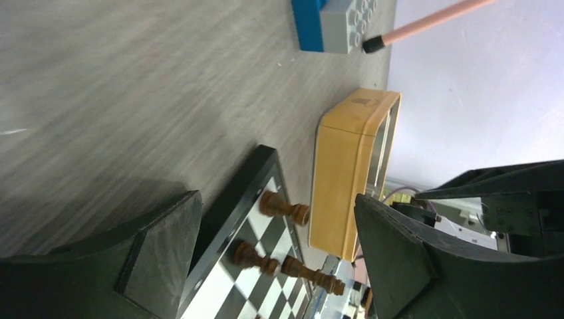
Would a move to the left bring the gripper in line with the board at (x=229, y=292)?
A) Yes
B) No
A)
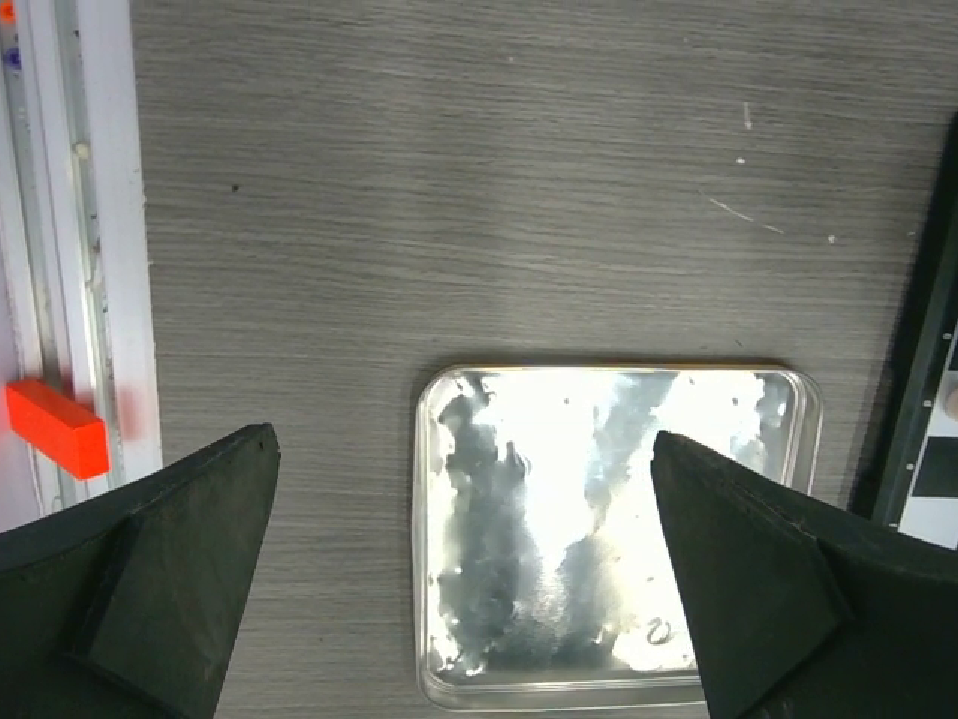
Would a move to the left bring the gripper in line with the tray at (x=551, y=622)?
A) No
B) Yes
A)
